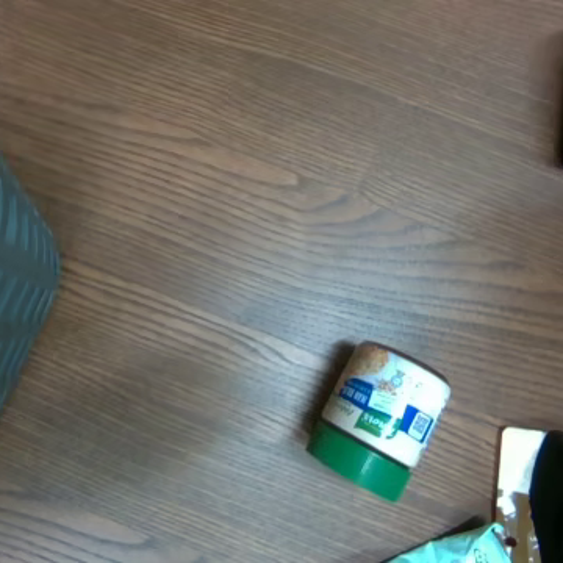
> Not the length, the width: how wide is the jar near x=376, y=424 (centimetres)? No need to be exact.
6 cm
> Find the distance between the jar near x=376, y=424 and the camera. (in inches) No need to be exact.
12 in
